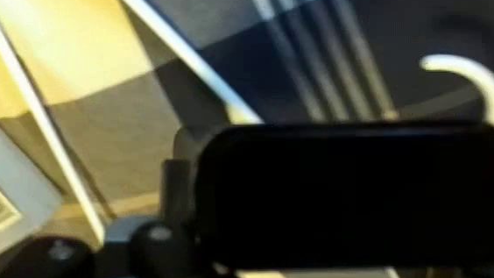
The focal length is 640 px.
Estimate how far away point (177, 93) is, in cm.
32.9
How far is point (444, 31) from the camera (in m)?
0.297
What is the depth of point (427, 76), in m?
0.306
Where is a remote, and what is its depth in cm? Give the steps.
Pixel: (356, 196)
Edges: (354, 123), (357, 267)
Span in the image = √((357 − 354)² + (267 − 123)²) = 144 px
Physical span ≈ 2.3 cm
Depth = focal length × physical span / span in the image = 640 × 2.3 / 144 = 10.2 cm
